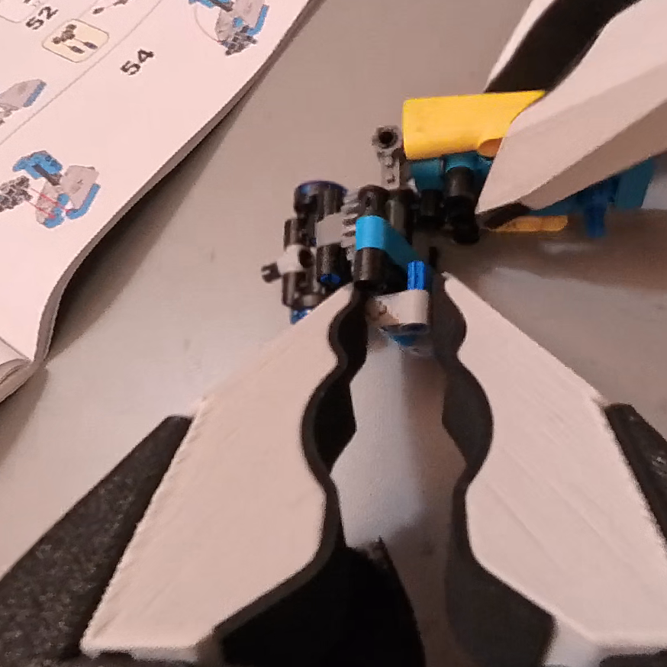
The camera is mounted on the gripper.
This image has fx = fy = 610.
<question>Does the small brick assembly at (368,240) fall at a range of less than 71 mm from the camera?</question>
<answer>no</answer>
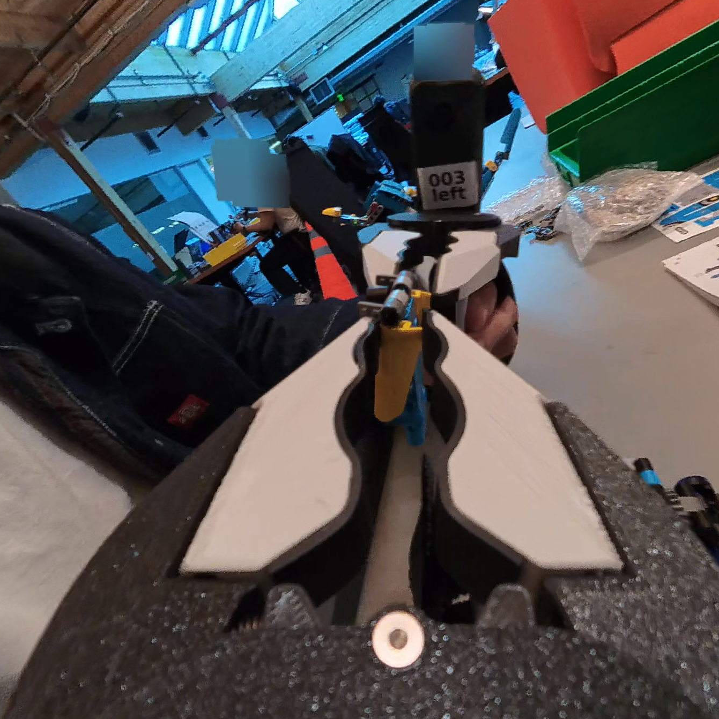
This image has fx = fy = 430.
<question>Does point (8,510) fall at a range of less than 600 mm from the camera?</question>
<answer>yes</answer>
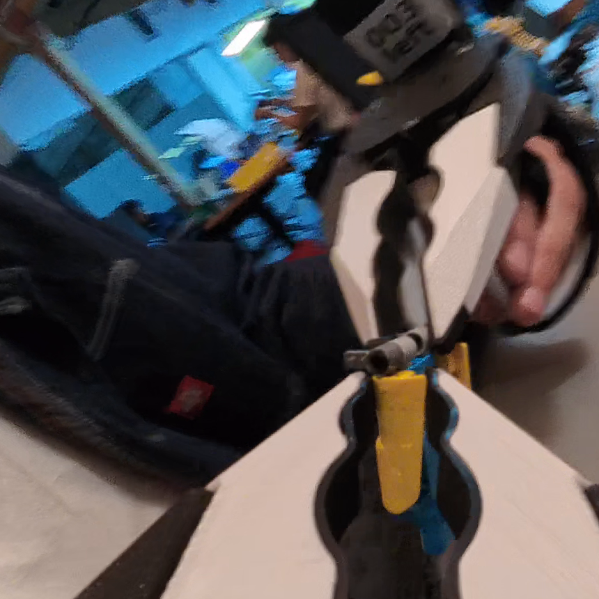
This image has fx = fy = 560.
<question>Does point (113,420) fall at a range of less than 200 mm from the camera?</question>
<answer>no</answer>
